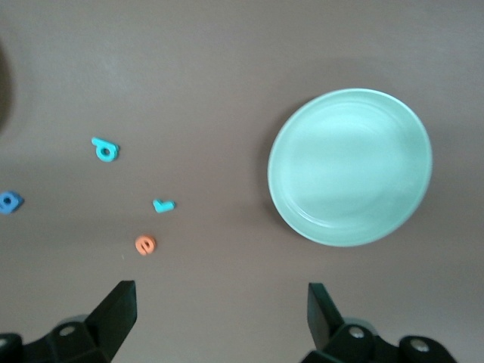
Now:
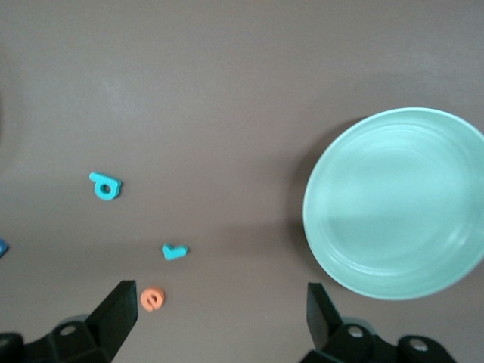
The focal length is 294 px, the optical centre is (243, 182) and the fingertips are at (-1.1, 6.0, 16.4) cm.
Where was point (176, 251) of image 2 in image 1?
[165, 205]
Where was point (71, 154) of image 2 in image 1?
[75, 122]
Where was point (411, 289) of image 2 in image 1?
[359, 237]
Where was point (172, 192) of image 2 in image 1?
[161, 156]
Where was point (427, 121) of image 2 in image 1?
[372, 100]
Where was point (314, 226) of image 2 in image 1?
[278, 188]
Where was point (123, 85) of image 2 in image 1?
[119, 63]
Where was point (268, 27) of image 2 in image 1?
[242, 16]
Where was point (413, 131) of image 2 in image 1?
[361, 109]
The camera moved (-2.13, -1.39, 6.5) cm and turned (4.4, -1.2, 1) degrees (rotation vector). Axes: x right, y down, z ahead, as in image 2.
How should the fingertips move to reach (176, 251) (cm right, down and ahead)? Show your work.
In image 1: (165, 205)
Lens distortion: small
With the camera's turn undone = (165, 205) rotated by (-4.4, 1.2, -1) degrees = (171, 229)
Parallax in y = 229 − 251 = -22 px
Pixels from centre = 229 − 182 = 47 px
Depth = (focal length × move down − pixels from centre × move ahead) ÷ parallax = (294 × (-1.39) − 47 × 6.5) ÷ (-22) = (-408.66 − 305.5) ÷ (-22) = -714.16 ÷ (-22) = 32.5 cm
Right of the camera = (x − centre x) × depth ÷ focal length = (176 − 243) × 32.5 ÷ 294 = -7.4 cm
Down from the camera = (y − centre y) × depth ÷ focal length = (251 − 182) × 32.5 ÷ 294 = 7.6 cm
Offset = (right, down, depth) − fingertips = (-7.4, 7.6, 32.5) − (-1.1, 6.0, 16.4) = (-6.3, 1.6, 16.1) cm
Is that point where the fingertips would close? no
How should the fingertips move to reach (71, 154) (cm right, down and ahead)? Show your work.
In image 1: (75, 122)
Lens distortion: small
With the camera's turn undone = (75, 122) rotated by (-4.4, 1.2, -1) degrees = (84, 149)
Parallax in x = 84 − 71 = 13 px
Pixels from centre = 84 − 243 = -159 px
Depth = (focal length × move right − pixels from centre × move ahead) ÷ parallax = (294 × (-2.13) − (-159) × 6.5) ÷ 13 = (-626.22 − (-1033.5)) ÷ 13 = 407.28 ÷ 13 = 31.3 cm
Right of the camera ≈ -18.6 cm
Down from the camera ≈ -3.0 cm
Offset = (right, down, depth) − fingertips = (-18.6, -3.0, 31.3) − (-1.1, 6.0, 16.4) = (-17.5, -9.0, 14.9) cm
Is that point where the fingertips would close? no
